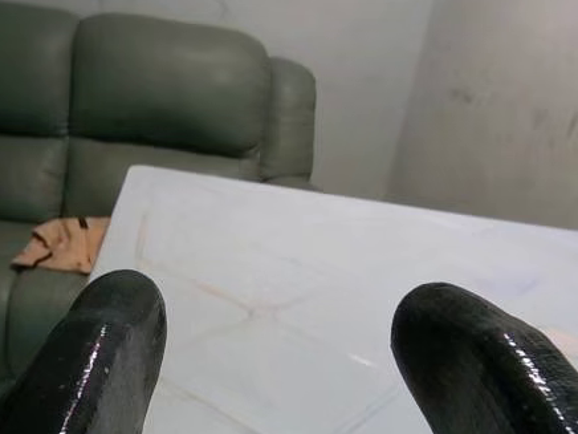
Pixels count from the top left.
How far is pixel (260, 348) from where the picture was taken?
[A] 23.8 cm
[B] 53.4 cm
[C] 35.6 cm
[C] 35.6 cm
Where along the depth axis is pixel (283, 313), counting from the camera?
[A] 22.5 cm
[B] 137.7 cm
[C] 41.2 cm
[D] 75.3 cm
[C] 41.2 cm
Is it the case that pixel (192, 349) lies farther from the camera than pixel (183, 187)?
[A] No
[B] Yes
[A] No
